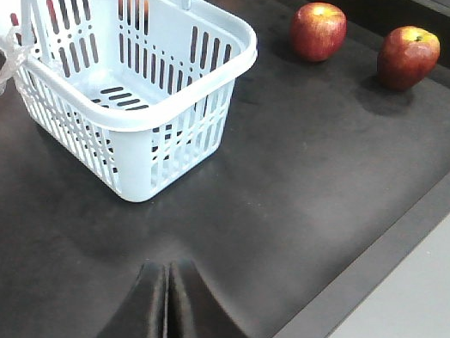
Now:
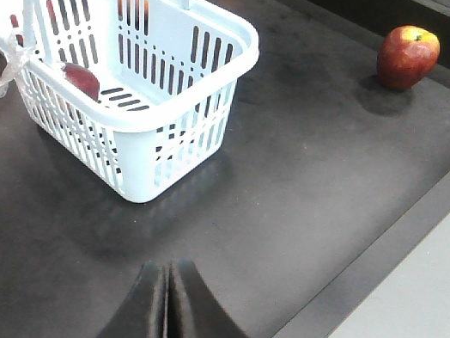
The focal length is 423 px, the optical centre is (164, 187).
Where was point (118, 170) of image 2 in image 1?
[115, 170]
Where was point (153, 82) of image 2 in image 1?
[153, 81]
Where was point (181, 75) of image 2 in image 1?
[180, 75]
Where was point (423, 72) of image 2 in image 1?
[424, 73]
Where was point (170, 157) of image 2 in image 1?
[167, 157]
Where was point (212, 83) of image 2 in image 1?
[210, 83]
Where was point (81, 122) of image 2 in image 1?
[78, 121]
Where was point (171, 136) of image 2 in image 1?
[167, 136]
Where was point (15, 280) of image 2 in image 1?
[14, 280]
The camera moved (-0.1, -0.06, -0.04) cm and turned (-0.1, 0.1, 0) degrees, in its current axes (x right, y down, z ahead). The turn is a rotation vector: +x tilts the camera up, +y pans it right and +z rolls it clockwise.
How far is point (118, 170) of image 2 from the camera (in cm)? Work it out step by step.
Same point in image 1: (115, 170)
Lens distortion: small
Without the rotation = (115, 170) rotated by (0.1, -0.1, 0) degrees = (114, 169)
Parallax in x = 114 - 118 = -4 px, too small to triangulate
Depth: about 44.3 cm
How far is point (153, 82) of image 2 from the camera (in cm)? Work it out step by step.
Same point in image 1: (153, 81)
Lens distortion: small
Without the rotation = (153, 81) rotated by (0.1, -0.1, 0) degrees = (152, 80)
Parallax in y = 80 - 82 = -2 px, too small to triangulate
Depth: about 57.9 cm
